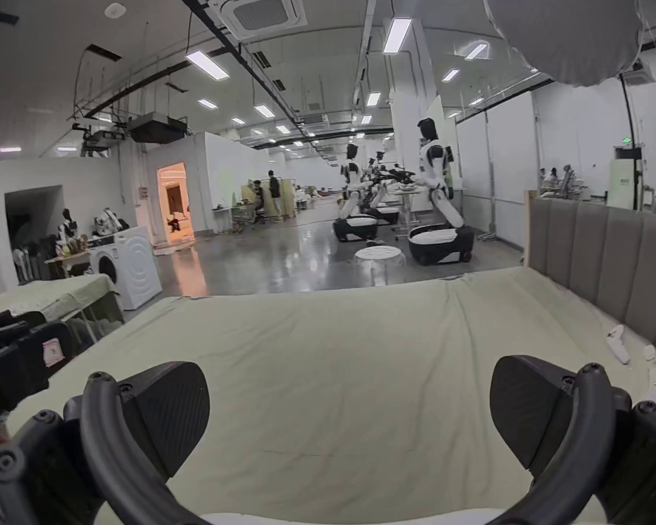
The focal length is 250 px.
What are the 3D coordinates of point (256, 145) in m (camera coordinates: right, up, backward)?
(-2.451, 3.853, -7.631)

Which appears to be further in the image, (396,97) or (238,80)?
(238,80)

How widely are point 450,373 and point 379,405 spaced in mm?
192

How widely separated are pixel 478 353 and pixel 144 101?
9.277m

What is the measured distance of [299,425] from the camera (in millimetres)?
463

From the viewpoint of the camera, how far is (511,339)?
1.893 ft

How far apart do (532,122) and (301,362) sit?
2.880m

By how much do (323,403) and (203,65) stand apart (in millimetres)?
4977

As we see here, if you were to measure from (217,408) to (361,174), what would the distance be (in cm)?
385.5

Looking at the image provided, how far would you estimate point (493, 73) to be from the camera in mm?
5893

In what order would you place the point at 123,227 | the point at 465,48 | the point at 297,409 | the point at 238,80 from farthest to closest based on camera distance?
1. the point at 238,80
2. the point at 465,48
3. the point at 123,227
4. the point at 297,409

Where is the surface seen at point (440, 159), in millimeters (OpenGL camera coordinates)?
(1097, 1000, -2179)

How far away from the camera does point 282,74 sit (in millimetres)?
6603

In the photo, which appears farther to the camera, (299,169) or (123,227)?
(299,169)

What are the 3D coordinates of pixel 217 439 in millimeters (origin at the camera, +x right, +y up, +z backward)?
(-238, -376, -421)

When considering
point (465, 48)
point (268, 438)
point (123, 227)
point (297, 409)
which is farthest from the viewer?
point (465, 48)

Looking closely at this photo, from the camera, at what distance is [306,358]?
2.272 feet

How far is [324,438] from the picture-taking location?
1.387 ft

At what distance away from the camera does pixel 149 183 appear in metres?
6.566

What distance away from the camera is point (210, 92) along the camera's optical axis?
22.327ft

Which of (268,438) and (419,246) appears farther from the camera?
(419,246)

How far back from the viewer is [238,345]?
78.4cm

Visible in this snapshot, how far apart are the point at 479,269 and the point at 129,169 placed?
8.565 metres
